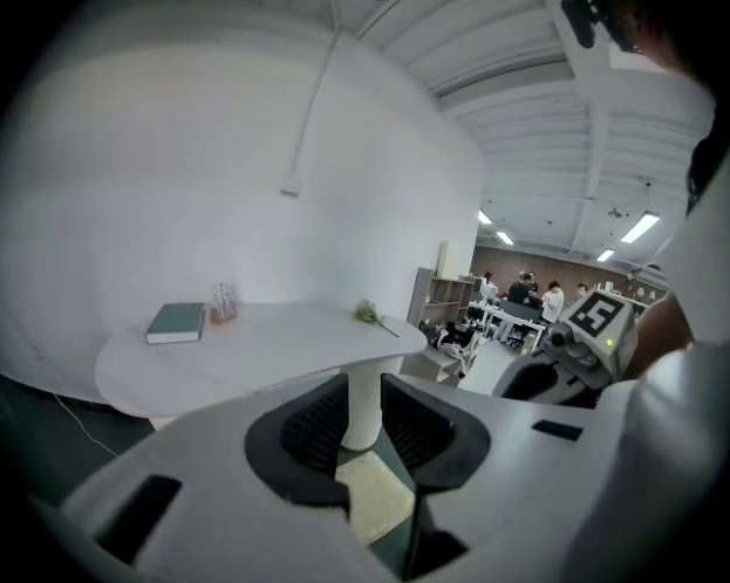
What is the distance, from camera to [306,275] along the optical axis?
950mm

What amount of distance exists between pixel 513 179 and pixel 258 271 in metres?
3.217

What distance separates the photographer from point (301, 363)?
561 millimetres

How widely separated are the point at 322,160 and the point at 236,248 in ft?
2.100

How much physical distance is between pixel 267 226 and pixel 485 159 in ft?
8.638

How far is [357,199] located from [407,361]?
140.2cm

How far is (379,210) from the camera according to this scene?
109.7cm

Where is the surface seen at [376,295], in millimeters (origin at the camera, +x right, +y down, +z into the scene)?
(85, 30, 1273)

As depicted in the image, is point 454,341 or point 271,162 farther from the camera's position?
point 454,341

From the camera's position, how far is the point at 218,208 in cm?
61.9

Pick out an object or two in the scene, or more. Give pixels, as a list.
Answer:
- stool (370, 495)

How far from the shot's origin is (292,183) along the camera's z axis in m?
0.766

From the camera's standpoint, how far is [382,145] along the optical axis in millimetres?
968

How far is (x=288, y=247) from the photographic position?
2.805 ft

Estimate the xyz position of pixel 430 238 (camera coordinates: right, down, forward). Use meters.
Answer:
(0.572, -0.465, 1.453)

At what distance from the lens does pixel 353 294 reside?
115.9 cm

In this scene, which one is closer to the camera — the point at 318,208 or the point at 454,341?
the point at 318,208

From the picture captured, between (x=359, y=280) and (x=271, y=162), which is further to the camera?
(x=359, y=280)
